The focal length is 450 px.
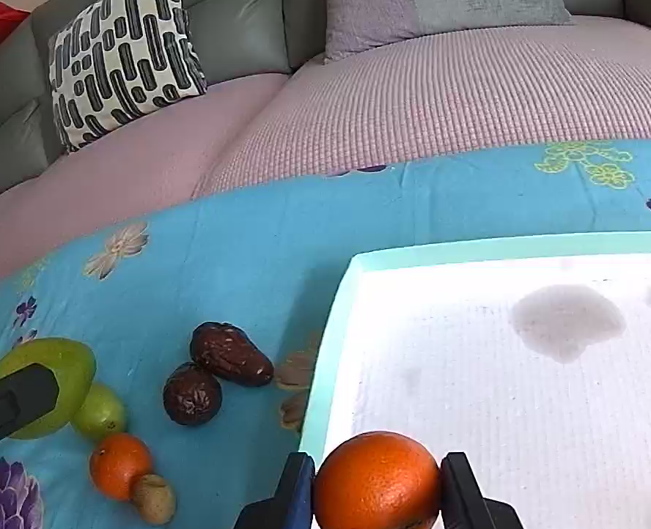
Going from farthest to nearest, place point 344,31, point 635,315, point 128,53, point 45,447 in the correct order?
point 128,53
point 344,31
point 45,447
point 635,315

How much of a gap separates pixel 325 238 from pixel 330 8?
576mm

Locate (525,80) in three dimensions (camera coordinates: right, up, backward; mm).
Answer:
(208, 211, -430)

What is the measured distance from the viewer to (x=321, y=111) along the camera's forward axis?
515 millimetres

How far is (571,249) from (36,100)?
1.46 metres

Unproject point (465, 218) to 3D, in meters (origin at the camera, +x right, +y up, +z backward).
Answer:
(0.092, 0.033, -0.290)

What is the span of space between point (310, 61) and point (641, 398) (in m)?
0.84

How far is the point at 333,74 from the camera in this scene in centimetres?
63.0

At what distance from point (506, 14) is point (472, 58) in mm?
179

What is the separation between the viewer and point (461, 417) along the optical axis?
186 millimetres

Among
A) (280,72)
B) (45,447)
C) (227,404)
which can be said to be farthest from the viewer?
(280,72)

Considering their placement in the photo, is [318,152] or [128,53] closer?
[318,152]

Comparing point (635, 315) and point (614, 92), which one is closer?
point (635, 315)

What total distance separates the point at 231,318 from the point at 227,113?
54.9 centimetres

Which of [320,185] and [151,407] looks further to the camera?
[320,185]

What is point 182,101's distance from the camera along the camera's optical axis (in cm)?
83.2

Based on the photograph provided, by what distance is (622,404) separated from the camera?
161 mm

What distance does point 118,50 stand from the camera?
79.6 cm

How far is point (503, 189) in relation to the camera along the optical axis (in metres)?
0.30

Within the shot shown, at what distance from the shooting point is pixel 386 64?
57.8 cm

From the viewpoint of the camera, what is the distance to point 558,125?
14.52 inches

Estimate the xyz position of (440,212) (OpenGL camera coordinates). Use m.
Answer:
(0.078, 0.038, -0.303)

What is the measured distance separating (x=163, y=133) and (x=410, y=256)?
24.44 inches
